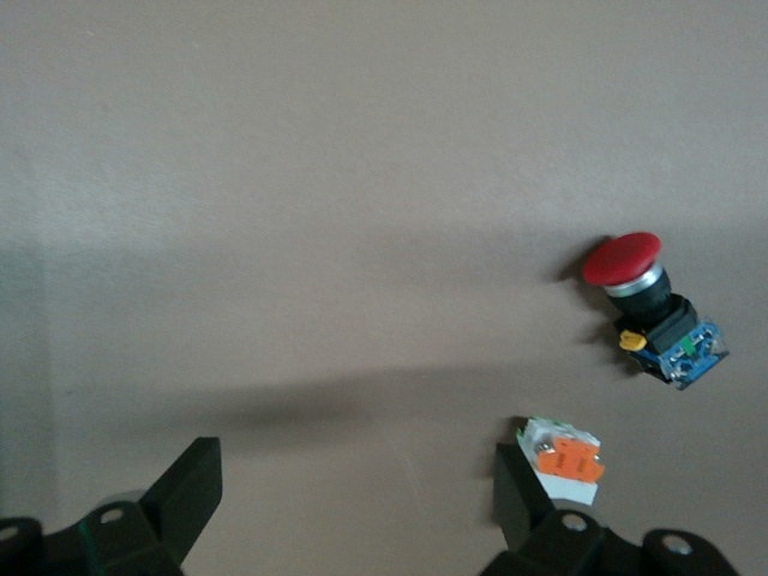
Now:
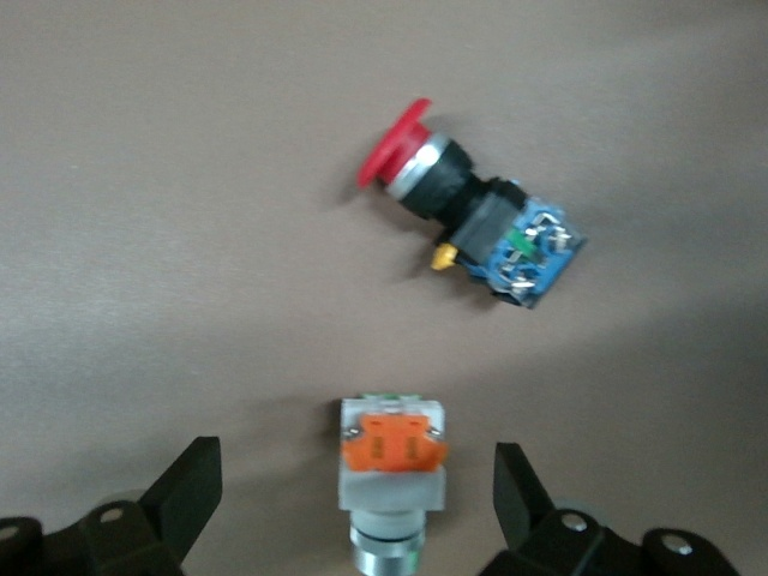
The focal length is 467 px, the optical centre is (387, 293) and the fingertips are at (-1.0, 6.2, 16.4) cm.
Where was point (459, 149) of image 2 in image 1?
[666, 275]
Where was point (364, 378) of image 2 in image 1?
[532, 404]
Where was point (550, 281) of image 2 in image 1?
[698, 374]
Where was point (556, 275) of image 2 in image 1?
[703, 371]
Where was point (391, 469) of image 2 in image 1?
[565, 476]
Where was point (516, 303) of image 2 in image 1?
[665, 380]
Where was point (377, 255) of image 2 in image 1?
[569, 321]
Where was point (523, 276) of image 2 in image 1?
[680, 367]
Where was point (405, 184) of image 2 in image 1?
[626, 290]
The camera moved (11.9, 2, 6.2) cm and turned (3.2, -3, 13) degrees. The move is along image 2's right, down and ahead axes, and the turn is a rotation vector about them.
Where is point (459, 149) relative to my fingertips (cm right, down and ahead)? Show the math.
In image 1: (666, 275)
Lens distortion: small
Corrected for the turn = (666, 275) rotated by (-3.2, 3, -13) degrees = (690, 234)
Parallax in x = 690 − 459 = 231 px
Pixels from centre = 690 − 387 = 303 px
Depth = (focal length × move right − pixels from centre × move ahead) ÷ parallax = (467 × 11.9 − 303 × 6.2) ÷ 231 = (5557.3 − 1878.6) ÷ 231 = 3678.7 ÷ 231 = 15.9 cm
Right of the camera = (x − centre x) × depth ÷ focal length = (459 − 387) × 15.9 ÷ 467 = 2.5 cm
Down from the camera = (y − centre y) × depth ÷ focal length = (149 − 293) × 15.9 ÷ 467 = -4.9 cm
Offset = (right, down, depth) − fingertips = (2.5, -4.9, 15.9) − (-1.0, 6.2, 16.4) = (3.5, -11.1, -0.5) cm
Is that point where the fingertips would close? no
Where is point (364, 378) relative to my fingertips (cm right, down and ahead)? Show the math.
In image 1: (532, 404)
Lens distortion: small
Corrected for the turn = (532, 404) rotated by (-3.2, 3, -13) degrees = (586, 394)
Parallax in x = 586 − 364 = 222 px
Pixels from centre = 586 − 387 = 199 px
Depth = (focal length × move right − pixels from centre × move ahead) ÷ parallax = (467 × 11.9 − 199 × 6.2) ÷ 222 = (5557.3 − 1233.8) ÷ 222 = 4323.5 ÷ 222 = 19.5 cm
Right of the camera = (x − centre x) × depth ÷ focal length = (364 − 387) × 19.5 ÷ 467 = -1.0 cm
Down from the camera = (y − centre y) × depth ÷ focal length = (378 − 293) × 19.5 ÷ 467 = 3.5 cm
Offset = (right, down, depth) − fingertips = (-1.0, 3.5, 19.5) − (-1.0, 6.2, 16.4) = (0.0, -2.7, 3.1) cm
Is that point where the fingertips would close? no
